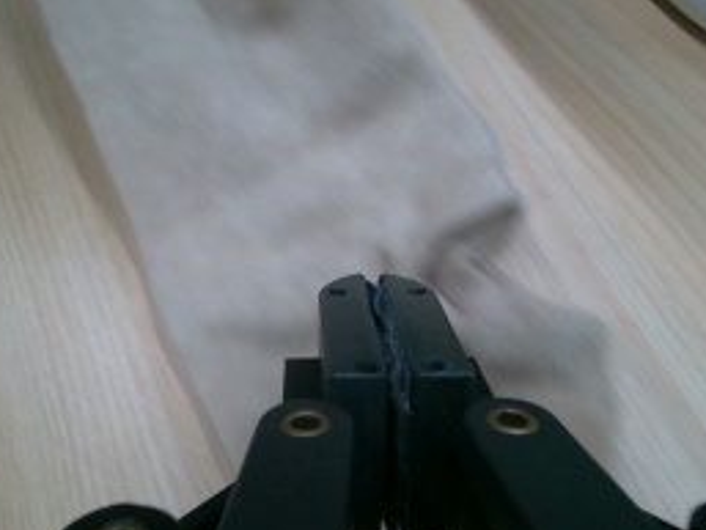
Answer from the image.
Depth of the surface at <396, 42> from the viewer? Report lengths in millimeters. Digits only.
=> 172
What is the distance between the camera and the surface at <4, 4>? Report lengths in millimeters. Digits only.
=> 179
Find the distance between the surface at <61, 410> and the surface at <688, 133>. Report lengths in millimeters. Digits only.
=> 169
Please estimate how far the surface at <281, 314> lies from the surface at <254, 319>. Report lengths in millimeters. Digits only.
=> 7
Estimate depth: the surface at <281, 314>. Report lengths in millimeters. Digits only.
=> 139
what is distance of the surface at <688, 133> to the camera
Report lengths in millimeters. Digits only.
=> 160
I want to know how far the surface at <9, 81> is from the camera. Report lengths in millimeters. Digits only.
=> 167
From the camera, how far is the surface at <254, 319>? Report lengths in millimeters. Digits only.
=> 138
